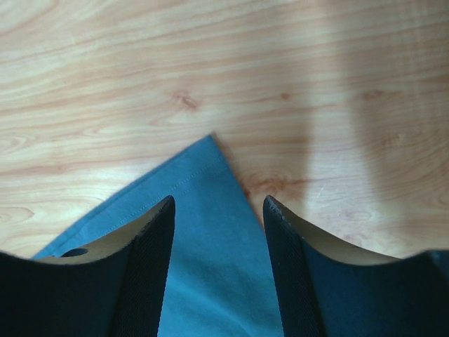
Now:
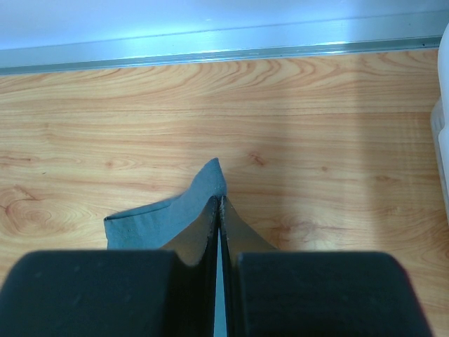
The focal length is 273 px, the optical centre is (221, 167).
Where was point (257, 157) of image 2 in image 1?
[185, 98]
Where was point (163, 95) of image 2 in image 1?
[32, 31]
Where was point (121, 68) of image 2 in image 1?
out of view
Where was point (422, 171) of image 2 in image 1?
[434, 71]
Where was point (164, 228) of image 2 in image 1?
[87, 219]
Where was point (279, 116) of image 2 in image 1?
[205, 27]
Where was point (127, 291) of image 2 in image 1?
on the gripper
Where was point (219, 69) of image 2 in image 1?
out of view
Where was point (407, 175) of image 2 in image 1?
[412, 83]
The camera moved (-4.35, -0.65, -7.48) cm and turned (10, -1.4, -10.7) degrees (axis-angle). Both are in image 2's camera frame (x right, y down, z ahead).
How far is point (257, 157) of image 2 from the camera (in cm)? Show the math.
In image 1: (185, 98)
Lens distortion: small
Corrected for the turn = (185, 98) rotated by (-10, 1.4, 10.7) degrees = (201, 142)
Disparity in x = 201 - 257 = -56 px
Pixels from centre = 201 - 221 = -20 px
Depth = (focal length * move right - pixels from centre * move ahead) / disparity = (273 * (-4.35) - (-20) * (-7.48)) / (-56) = (-1187.55 - 149.6) / (-56) = -1337.15 / (-56) = 23.9 cm
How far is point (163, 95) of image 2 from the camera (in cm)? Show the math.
In image 1: (32, 31)
Lens distortion: small
Corrected for the turn = (32, 31) rotated by (-10, 1.4, 10.7) degrees = (77, 59)
Disparity in x = 77 - 163 = -86 px
Pixels from centre = 77 - 221 = -144 px
Depth = (focal length * move right - pixels from centre * move ahead) / disparity = (273 * (-4.35) - (-144) * (-7.48)) / (-86) = (-1187.55 - 1077.12) / (-86) = -2264.67 / (-86) = 26.3 cm
